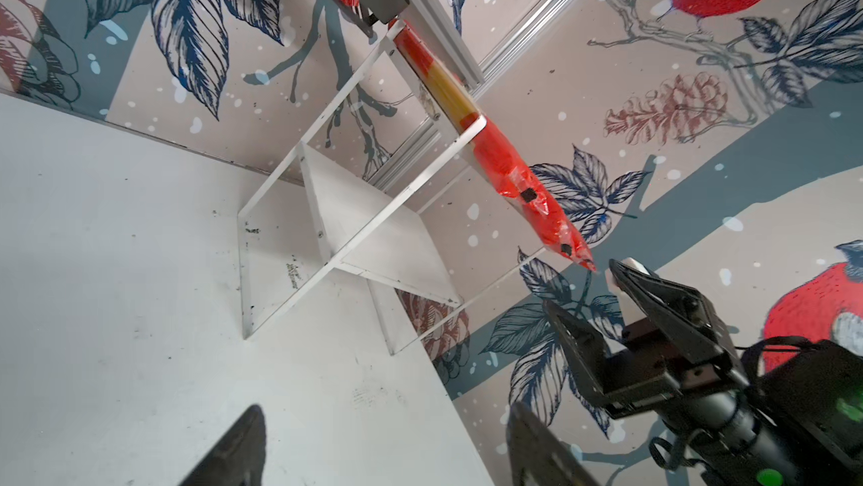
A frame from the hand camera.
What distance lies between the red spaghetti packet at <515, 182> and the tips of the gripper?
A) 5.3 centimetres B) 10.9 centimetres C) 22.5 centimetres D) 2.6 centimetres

C)

